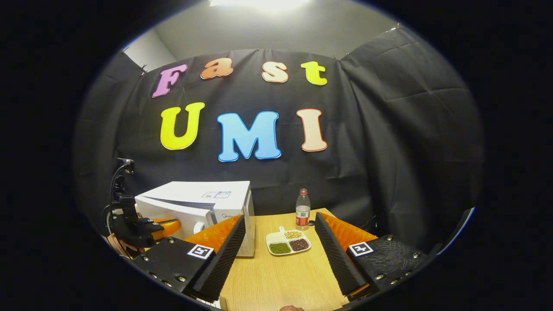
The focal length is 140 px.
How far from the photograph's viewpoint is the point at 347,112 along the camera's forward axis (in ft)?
2.606

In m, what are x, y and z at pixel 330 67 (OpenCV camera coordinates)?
(0.423, -0.833, 0.824)

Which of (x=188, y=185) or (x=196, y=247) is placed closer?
(x=196, y=247)

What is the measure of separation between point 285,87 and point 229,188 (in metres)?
0.733

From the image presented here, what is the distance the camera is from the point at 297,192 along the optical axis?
2.473 feet

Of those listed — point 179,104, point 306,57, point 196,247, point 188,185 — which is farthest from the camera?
point 306,57

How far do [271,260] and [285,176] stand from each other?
49.7 cm

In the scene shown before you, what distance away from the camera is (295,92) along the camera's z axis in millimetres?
775

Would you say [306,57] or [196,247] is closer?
[196,247]

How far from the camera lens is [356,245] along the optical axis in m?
0.065

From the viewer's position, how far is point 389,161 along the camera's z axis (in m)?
0.575

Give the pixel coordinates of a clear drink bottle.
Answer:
[303, 209]

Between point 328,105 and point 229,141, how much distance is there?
0.670m

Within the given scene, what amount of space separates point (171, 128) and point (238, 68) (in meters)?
0.605

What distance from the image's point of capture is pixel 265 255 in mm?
362

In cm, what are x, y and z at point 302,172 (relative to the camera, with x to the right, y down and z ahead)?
(13.9, 8.8, 76.3)

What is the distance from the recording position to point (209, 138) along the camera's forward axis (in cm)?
67.9

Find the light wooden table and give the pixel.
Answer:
[281, 276]

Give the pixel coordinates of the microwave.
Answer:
(203, 207)

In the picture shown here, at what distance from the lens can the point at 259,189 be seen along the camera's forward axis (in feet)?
2.370
